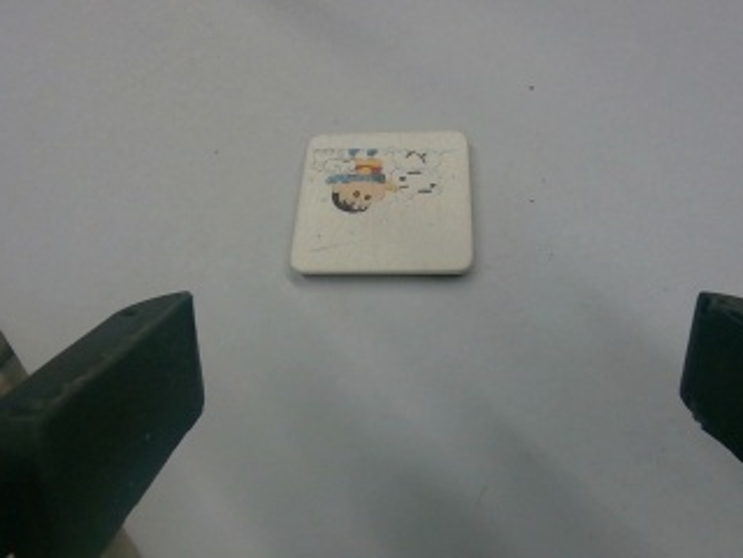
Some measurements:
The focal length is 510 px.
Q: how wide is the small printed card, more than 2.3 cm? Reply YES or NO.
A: YES
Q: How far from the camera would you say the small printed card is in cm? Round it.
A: 17 cm
